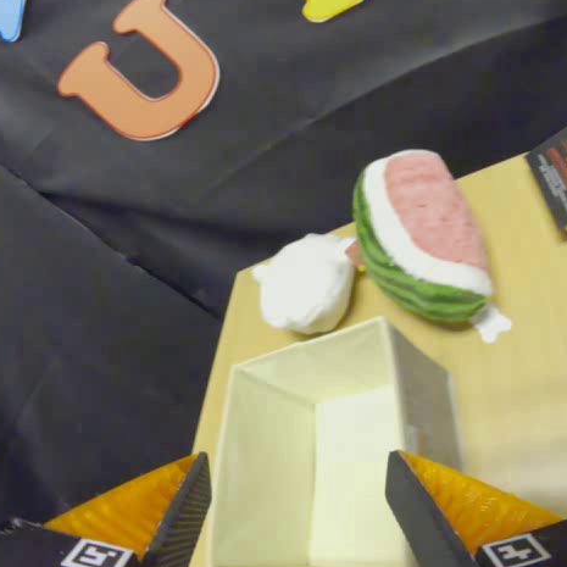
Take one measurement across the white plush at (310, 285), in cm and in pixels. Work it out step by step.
Actual size ≈ 14.6 cm
Edge pixels: (257, 285), (354, 285)
Size in pixels = 354 − 257 = 97 px
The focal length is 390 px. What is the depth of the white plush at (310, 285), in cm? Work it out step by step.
Depth = focal length × actual size / size in pixels = 390 × 14.6 / 97 = 58.7 cm
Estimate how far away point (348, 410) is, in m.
0.466
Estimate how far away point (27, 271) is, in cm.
75.7
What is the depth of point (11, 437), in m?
0.633
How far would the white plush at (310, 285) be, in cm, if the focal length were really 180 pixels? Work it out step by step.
Depth = focal length × actual size / size in pixels = 180 × 14.6 / 97 = 27.1 cm
